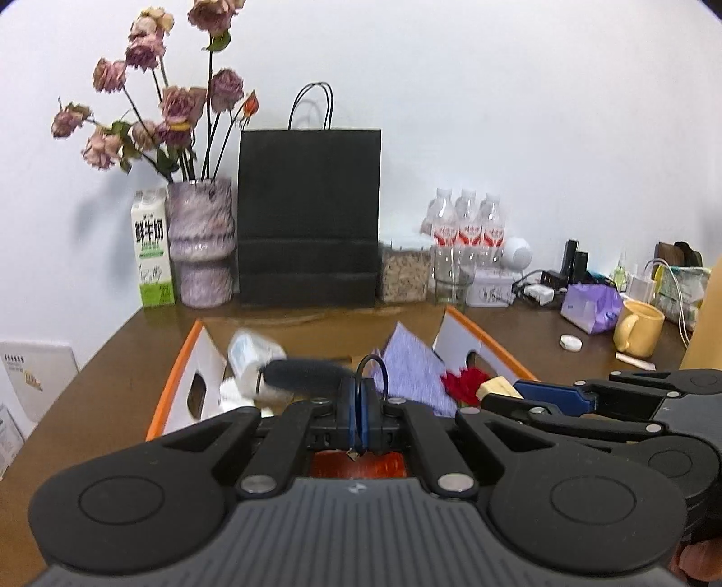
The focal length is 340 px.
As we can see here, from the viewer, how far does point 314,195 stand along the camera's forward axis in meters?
0.583

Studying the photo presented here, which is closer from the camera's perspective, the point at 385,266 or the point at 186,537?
the point at 186,537

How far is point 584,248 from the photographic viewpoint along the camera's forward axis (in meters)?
0.831

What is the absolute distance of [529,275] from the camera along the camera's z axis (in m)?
0.802

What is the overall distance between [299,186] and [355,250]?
15.7 centimetres

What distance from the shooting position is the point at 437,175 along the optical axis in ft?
2.327

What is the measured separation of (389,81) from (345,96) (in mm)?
105

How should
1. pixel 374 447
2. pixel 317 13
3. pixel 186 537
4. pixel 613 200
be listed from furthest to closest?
pixel 613 200, pixel 317 13, pixel 374 447, pixel 186 537

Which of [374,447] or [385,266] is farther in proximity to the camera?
[385,266]

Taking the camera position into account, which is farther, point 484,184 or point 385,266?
point 484,184

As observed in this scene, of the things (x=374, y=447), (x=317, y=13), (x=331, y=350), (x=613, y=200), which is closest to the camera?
(x=374, y=447)

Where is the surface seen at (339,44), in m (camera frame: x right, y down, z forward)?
(-0.042, -0.556, 0.572)

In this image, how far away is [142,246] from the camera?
56.8 centimetres

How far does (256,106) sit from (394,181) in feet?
1.184

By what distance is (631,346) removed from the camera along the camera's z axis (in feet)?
1.525

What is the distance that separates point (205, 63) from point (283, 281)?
1.719 ft

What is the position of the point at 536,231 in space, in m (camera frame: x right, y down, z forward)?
(0.469, -0.185, 0.790)

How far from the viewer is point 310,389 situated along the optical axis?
270 mm

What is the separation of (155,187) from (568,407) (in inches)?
31.67

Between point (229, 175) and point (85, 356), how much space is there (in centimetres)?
67.8

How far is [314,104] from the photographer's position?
0.619 m

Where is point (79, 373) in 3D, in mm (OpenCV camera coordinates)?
(-415, 106, 364)

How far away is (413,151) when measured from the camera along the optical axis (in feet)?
2.241
